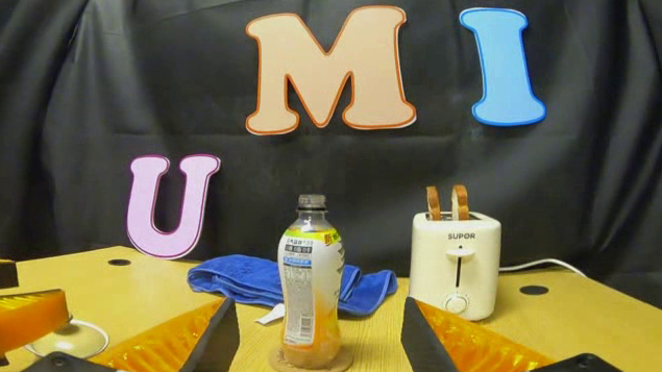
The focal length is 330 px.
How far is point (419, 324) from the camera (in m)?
0.118
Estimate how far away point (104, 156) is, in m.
0.860
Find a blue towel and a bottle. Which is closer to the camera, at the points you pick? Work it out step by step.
Blue towel: pixel (238, 275), depth ≈ 57.6 cm
Bottle: pixel (312, 242), depth ≈ 30.1 cm
Compare the depths: 30.1 < 57.6
Answer: bottle
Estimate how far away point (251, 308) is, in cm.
49.5
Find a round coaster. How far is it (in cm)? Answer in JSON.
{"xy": [279, 364], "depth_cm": 31.4}
